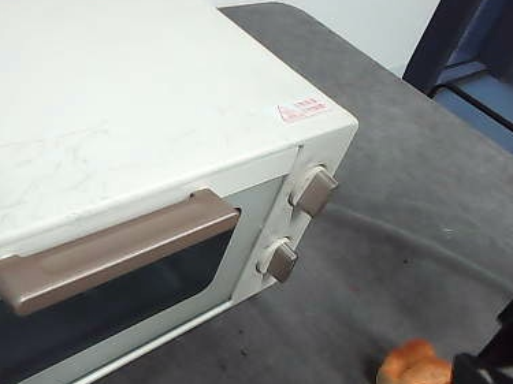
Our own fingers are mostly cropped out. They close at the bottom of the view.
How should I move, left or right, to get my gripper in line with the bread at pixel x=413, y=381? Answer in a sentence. The bread at pixel x=413, y=381 lies to the gripper's right.
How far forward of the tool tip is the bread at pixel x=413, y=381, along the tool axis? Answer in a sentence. Along the tool axis, the bread at pixel x=413, y=381 sits beyond the tool tip by 12.8 inches.
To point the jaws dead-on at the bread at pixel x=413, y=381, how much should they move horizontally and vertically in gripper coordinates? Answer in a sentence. The sideways and vertical offset from the gripper's axis to the bread at pixel x=413, y=381 is 5.9 inches right and 8.9 inches down.
